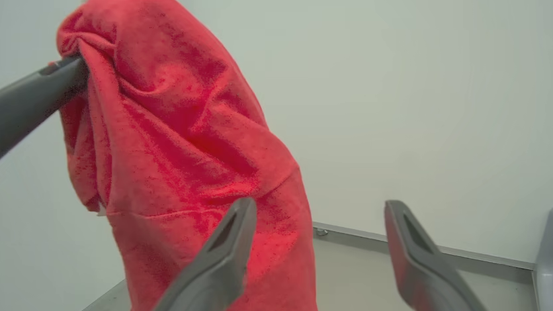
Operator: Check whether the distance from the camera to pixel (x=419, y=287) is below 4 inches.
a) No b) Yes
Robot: b
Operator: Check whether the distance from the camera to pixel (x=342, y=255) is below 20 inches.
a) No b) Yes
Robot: a
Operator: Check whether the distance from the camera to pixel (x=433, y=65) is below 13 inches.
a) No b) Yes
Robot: a
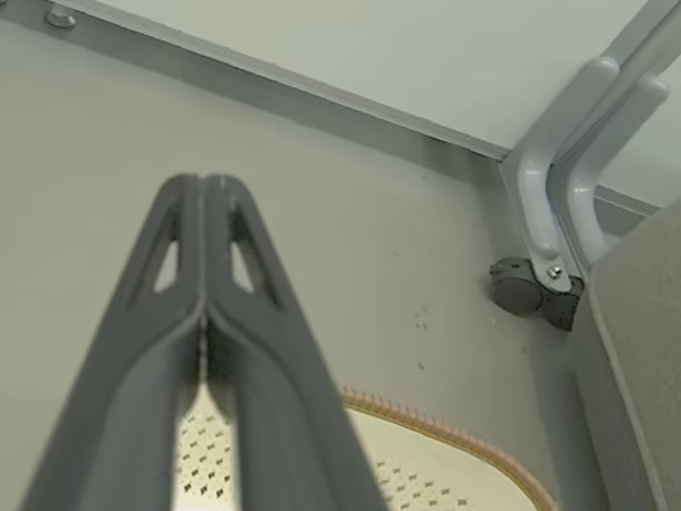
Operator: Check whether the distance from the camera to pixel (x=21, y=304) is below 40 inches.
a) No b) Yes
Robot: b
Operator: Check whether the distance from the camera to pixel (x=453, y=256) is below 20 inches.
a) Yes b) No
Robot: b
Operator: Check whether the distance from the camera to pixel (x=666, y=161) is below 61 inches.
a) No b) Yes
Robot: b
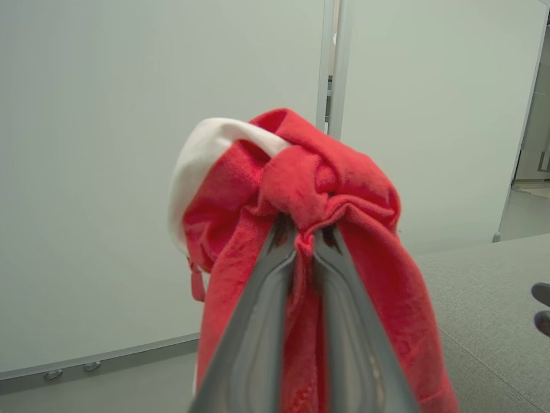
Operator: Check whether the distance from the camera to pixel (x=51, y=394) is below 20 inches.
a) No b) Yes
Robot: a
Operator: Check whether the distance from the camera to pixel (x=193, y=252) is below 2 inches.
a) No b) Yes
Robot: a
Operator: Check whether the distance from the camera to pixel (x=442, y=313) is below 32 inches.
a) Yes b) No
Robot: a
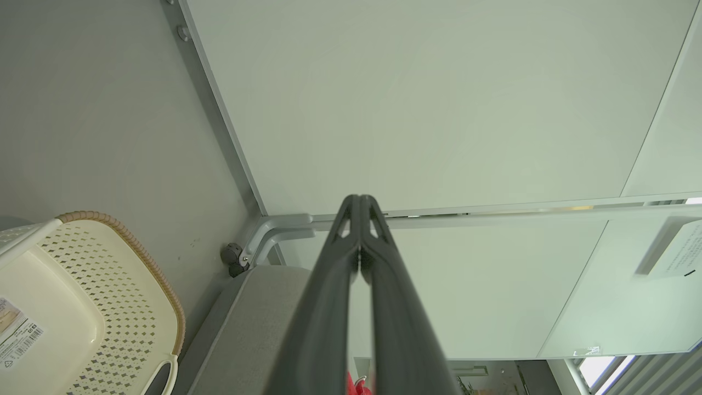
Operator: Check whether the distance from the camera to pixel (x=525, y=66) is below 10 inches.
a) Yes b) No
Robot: b
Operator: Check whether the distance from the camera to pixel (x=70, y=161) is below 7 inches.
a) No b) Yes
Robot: a
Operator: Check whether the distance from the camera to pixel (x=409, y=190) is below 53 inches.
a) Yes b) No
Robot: a
